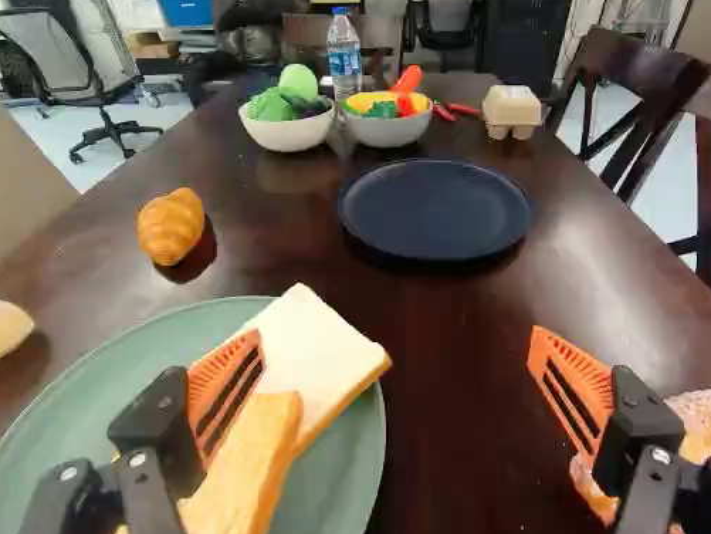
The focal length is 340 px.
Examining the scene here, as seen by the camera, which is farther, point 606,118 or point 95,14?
point 95,14

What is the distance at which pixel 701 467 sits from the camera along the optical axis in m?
0.09

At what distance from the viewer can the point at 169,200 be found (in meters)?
0.40

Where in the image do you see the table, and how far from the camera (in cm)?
(598,257), 34.5 cm

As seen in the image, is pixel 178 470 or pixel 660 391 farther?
pixel 660 391

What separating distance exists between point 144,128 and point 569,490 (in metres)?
3.31

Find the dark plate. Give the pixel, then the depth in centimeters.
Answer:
[436, 212], 43.4 centimeters

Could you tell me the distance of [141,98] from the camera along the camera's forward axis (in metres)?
3.57

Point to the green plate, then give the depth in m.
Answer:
(100, 377), 0.276 m

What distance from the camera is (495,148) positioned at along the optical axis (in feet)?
1.94

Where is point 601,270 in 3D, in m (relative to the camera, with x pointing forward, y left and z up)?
(0.329, -0.260, -0.003)

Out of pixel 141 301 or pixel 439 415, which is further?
pixel 141 301

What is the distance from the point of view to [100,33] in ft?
11.78

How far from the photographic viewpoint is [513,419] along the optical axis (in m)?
0.23

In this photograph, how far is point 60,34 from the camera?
1984mm

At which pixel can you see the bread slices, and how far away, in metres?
[320,350], 0.248 metres

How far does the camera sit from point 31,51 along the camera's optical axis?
209.4 centimetres

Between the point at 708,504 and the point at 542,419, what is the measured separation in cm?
14.7

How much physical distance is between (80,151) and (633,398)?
346.4cm

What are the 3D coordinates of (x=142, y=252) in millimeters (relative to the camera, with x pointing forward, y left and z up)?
(428, 247, 17)

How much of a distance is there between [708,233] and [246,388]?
27.71 inches
